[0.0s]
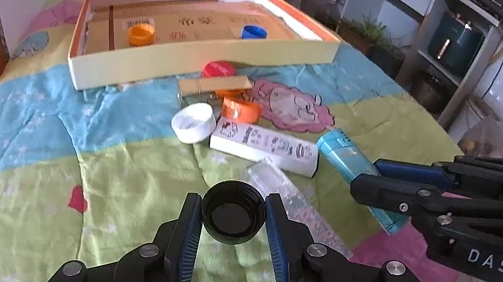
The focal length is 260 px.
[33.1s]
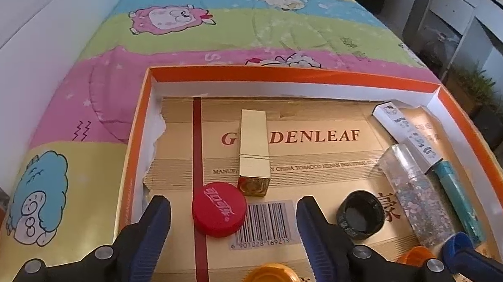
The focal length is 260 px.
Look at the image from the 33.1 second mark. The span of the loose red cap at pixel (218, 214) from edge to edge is 2.9 centimeters.
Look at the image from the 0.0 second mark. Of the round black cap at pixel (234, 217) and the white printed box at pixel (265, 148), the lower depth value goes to the round black cap.
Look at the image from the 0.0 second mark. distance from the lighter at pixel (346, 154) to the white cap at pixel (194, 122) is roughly 10.6 centimeters
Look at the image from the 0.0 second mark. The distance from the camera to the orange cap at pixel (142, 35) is 27.5 centimeters.
